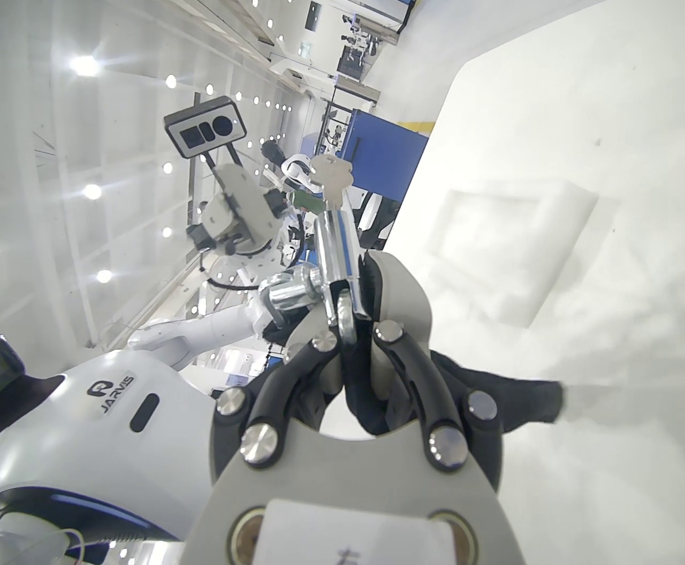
- What distance is point [315, 13] from the camera at?
[A] 4.9 feet
[B] 17.5 feet
[C] 9.2 feet
[D] 2.6 feet
- [B] 17.5 feet
- How far away does point [542, 302] sit from the point where this was shot?
[A] 0.9 feet
[B] 1.5 feet
- [A] 0.9 feet
- From where this photo was taken, how far away is point [268, 29]?
[A] 30.8 feet
[B] 17.6 feet
- [B] 17.6 feet
- Would you say point [88, 212] sits under 7 feet away from the camera?
[A] Yes
[B] No
- [B] No
- Is it point [596, 165] or point [92, 127] that's closer to the camera?
[A] point [596, 165]
[B] point [92, 127]
- [A] point [596, 165]
